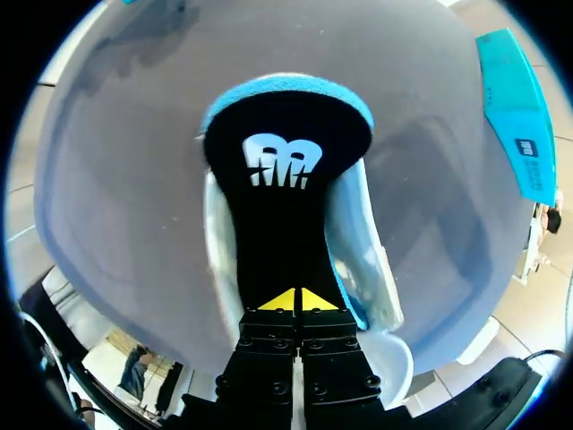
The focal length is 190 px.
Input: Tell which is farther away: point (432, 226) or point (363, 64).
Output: Point (432, 226).
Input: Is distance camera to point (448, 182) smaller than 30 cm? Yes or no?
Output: Yes.
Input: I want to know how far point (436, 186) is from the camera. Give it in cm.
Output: 18.8 cm.
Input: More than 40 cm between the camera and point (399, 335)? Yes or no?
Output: No.
